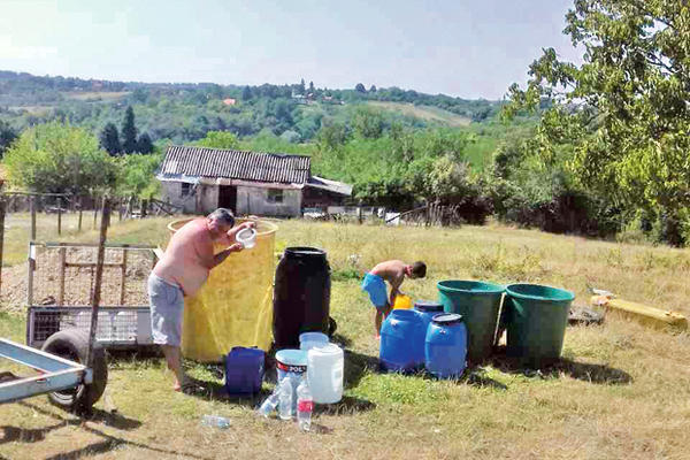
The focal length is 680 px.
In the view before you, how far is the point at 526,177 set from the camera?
4141 centimetres

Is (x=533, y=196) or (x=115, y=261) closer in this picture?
(x=115, y=261)

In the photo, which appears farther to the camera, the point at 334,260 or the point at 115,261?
the point at 334,260

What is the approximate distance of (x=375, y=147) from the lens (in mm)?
63594

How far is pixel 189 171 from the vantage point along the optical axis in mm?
42719

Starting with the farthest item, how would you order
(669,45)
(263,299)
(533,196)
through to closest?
(533,196) → (669,45) → (263,299)

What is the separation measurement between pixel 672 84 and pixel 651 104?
416mm

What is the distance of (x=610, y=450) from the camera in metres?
5.39

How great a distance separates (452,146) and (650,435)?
59.5 metres

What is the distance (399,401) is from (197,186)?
3703 centimetres

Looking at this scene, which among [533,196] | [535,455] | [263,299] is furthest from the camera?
[533,196]

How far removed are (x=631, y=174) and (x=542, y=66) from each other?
3.30 metres

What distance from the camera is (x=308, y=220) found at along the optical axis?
1326 inches

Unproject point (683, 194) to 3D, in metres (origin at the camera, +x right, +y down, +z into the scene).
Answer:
(5.82, -0.60, 11.70)

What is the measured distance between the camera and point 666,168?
9.38 meters

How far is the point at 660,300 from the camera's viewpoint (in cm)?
1179

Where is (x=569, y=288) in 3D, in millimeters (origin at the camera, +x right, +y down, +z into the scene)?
(4167, 1076, 12609)

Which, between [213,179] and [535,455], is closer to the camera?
[535,455]

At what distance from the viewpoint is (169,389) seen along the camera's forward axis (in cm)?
630

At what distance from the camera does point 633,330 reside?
9336 mm

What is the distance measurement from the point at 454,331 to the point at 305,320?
1.63 metres

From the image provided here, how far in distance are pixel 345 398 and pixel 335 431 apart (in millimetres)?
775

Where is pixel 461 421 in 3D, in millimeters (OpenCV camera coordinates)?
(1007, 1652, 5871)
